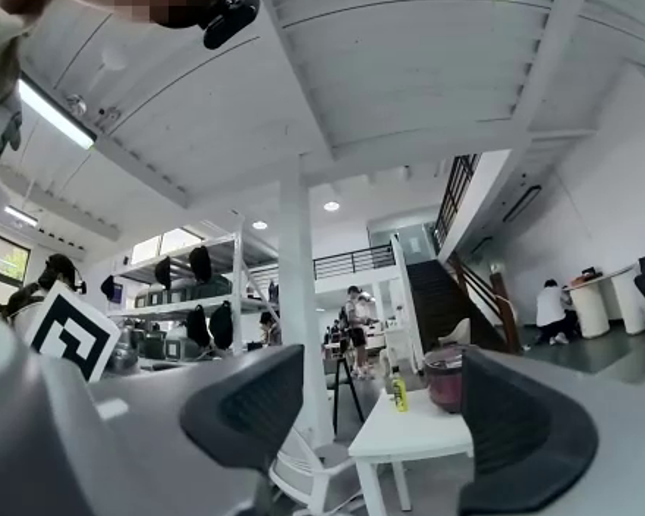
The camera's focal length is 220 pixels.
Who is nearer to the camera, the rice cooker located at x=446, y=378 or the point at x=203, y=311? the rice cooker located at x=446, y=378
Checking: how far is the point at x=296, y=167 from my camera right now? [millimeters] approx. 2125mm
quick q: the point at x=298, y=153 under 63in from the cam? no
